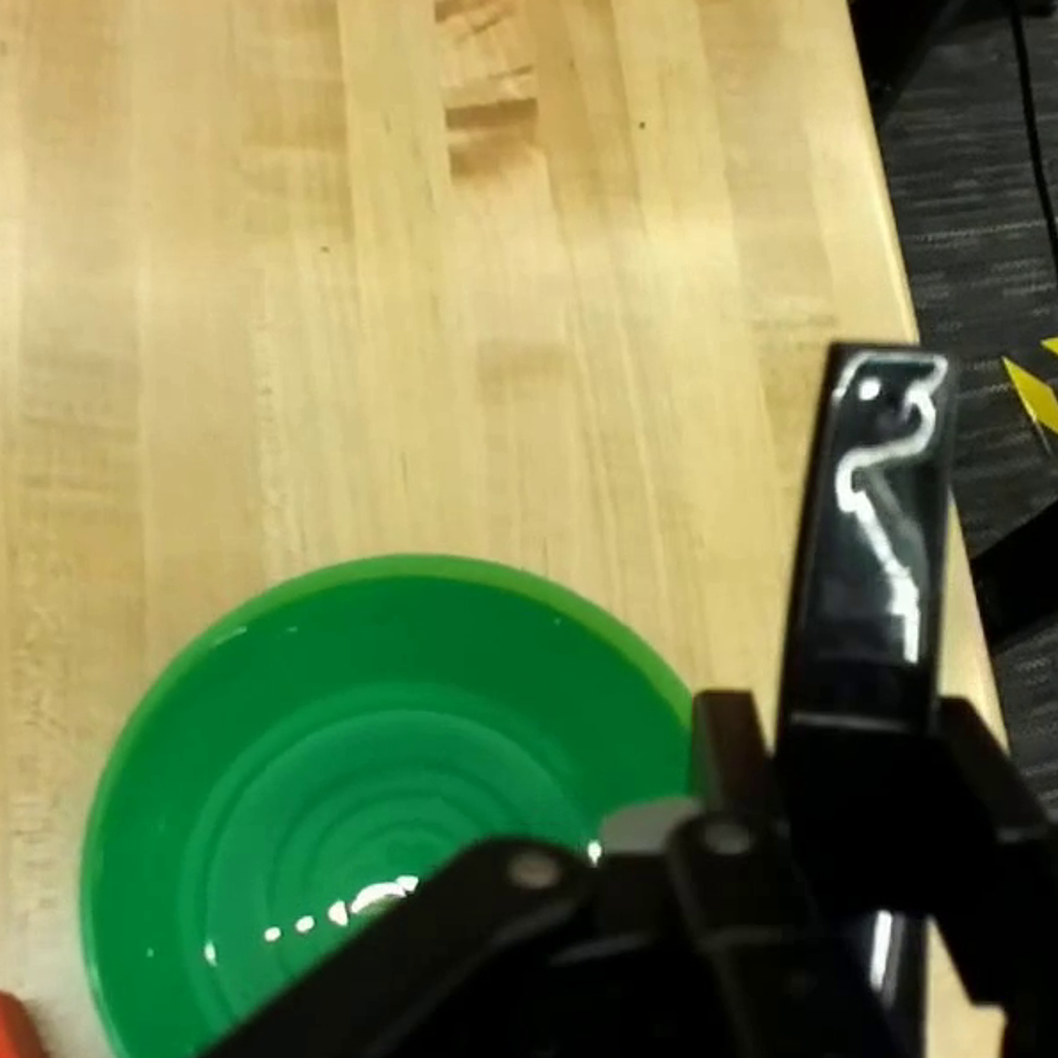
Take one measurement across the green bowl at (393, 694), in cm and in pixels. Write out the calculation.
True span ≈ 10.8 cm
Edge pixels: (82, 909), (609, 617)
Apparent span = √((609 − 82)² + (909 − 617)²) = 602 px
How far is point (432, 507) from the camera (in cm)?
31.7
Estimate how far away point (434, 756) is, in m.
0.283
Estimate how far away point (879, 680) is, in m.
0.153
